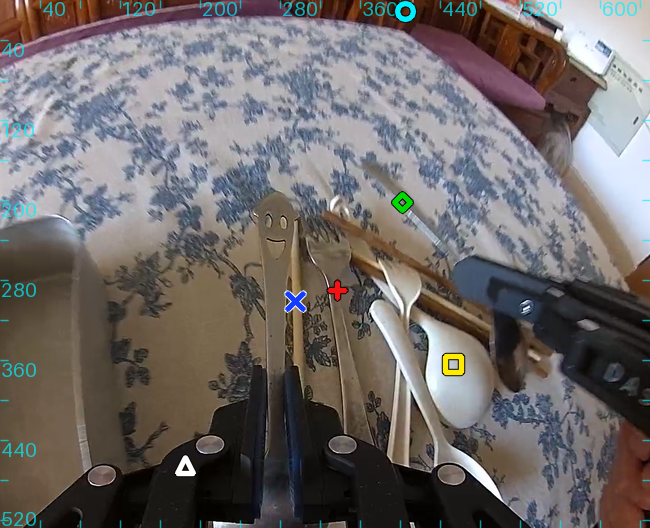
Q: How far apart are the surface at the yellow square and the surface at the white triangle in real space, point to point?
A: ~15.7 cm
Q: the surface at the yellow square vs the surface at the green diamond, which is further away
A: the surface at the green diamond
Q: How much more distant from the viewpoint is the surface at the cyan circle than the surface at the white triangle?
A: ~58.5 cm
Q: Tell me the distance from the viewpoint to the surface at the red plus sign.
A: ~21.8 cm
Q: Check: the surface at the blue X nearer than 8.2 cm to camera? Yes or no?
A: no
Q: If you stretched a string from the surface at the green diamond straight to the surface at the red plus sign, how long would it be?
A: ~10.7 cm
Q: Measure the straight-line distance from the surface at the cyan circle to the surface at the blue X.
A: ~79.2 cm
